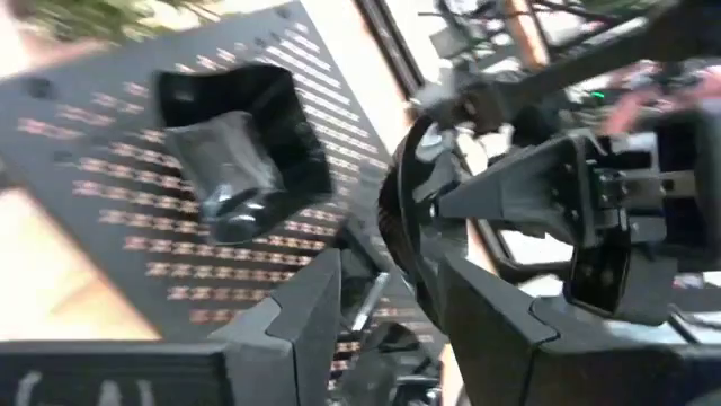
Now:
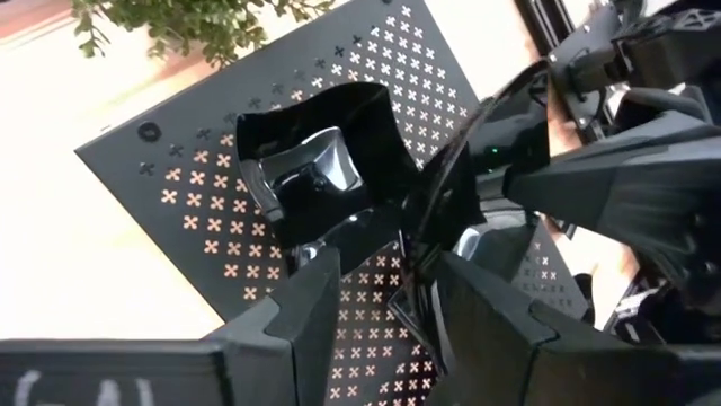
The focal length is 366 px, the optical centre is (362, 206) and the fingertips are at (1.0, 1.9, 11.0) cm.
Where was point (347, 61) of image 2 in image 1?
[249, 57]
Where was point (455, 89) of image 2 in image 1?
[347, 99]
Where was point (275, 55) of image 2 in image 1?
[181, 42]
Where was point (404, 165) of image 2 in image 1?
[314, 145]
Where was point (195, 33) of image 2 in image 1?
[92, 14]
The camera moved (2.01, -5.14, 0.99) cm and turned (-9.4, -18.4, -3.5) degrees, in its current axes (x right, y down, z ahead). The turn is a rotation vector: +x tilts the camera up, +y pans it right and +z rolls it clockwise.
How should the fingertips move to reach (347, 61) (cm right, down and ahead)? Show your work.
In image 1: (249, 57)
Lens distortion: small
Corrected for the turn = (249, 57) rotated by (9.4, 18.4, 3.5) degrees = (377, -14)
Parallax in y = -14 - 61 = -75 px
Pixels from centre = -14 - 206 = -220 px
Depth = (focal length × move down - pixels from centre × move ahead) / parallax = (366 × (-5.14) - (-220) × 0.99) / (-75) = (-1881.24 - (-217.8)) / (-75) = -1663.44 / (-75) = 22.2 cm
Right of the camera = (x - centre x) × depth / focal length = (347 - 362) × 22.2 / 366 = -0.9 cm
Down from the camera = (y - centre y) × depth / focal length = (61 - 206) × 22.2 / 366 = -8.8 cm
Offset = (right, down, depth) - fingertips = (-0.9, -8.8, 22.2) - (1.0, 1.9, 11.0) = (-1.9, -10.7, 11.2) cm
Is that point where the fingertips would close? no
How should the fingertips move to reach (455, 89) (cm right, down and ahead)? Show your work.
In image 1: (347, 99)
Lens distortion: small
Corrected for the turn = (347, 99) rotated by (9.4, 18.4, 3.5) degrees = (480, 26)
Parallax in y = 26 - 89 = -63 px
Pixels from centre = 26 - 206 = -180 px
Depth = (focal length × move down - pixels from centre × move ahead) / parallax = (366 × (-5.14) - (-180) × 0.99) / (-63) = (-1881.24 - (-178.2)) / (-63) = -1703.04 / (-63) = 27.0 cm
Right of the camera = (x - centre x) × depth / focal length = (455 - 362) × 27.0 / 366 = 6.9 cm
Down from the camera = (y - centre y) × depth / focal length = (89 - 206) × 27.0 / 366 = -8.6 cm
Offset = (right, down, depth) - fingertips = (6.9, -8.6, 27.0) - (1.0, 1.9, 11.0) = (5.9, -10.5, 16.0) cm
Is that point where the fingertips would close? no
